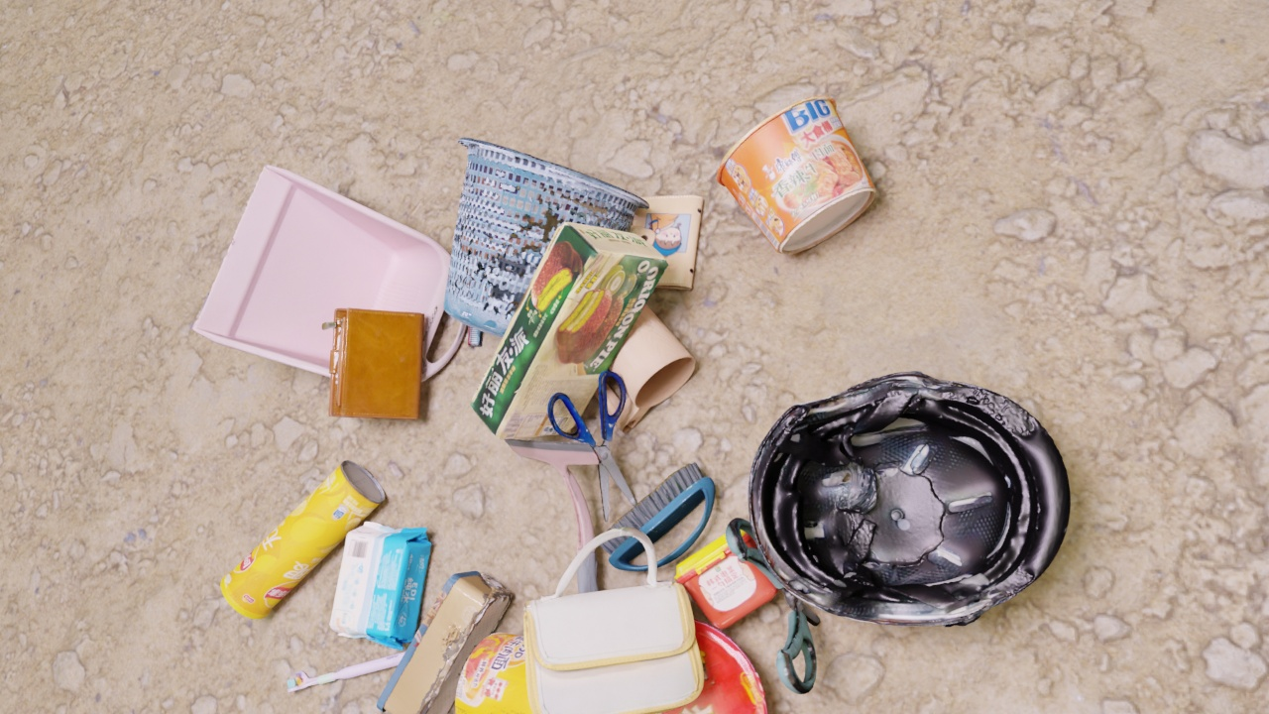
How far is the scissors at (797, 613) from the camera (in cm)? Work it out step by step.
Edges: (742, 518), (809, 691)
Physical size across the view: about 17.7 cm
Apparent size = sqrt((809 - 742)^2 + (691 - 518)^2) = 186 px
Focal length: about 910 px
Distance = focal length * physical size / apparent size = 910 * 17.7 / 186 = 86.6 cm
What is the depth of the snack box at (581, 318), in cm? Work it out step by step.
Edges: (620, 230), (515, 439)
Physical size across the view: about 24.6 cm
Apparent size = sqrt((620 - 515)^2 + (439 - 230)^2) = 234 px
Distance = focal length * physical size / apparent size = 910 * 24.6 / 234 = 95.7 cm
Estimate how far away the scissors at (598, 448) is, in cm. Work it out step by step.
Edges: (549, 400), (609, 520)
Physical size across the view: about 14.5 cm
Apparent size = sqrt((609 - 549)^2 + (520 - 400)^2) = 134 px
Distance = focal length * physical size / apparent size = 910 * 14.5 / 134 = 98.5 cm
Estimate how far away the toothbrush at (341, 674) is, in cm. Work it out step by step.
Edges: (287, 685), (402, 656)
Physical size across the view: about 14.0 cm
Apparent size = sqrt((402 - 287)^2 + (685 - 656)^2) = 119 px
Distance = focal length * physical size / apparent size = 910 * 14.0 / 119 = 107.1 cm
